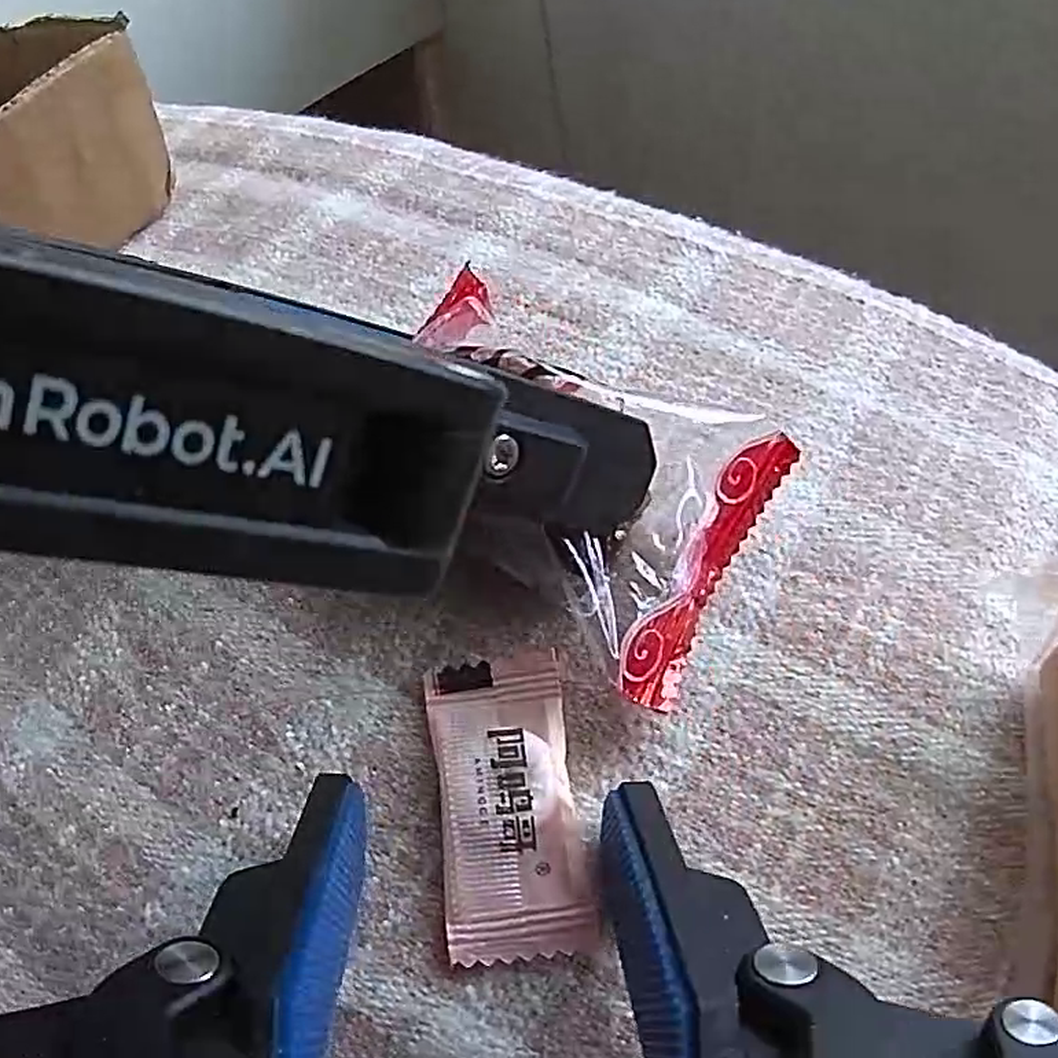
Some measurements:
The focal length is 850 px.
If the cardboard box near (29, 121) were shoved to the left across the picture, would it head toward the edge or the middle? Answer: the edge
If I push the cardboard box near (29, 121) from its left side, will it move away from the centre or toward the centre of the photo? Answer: toward the centre
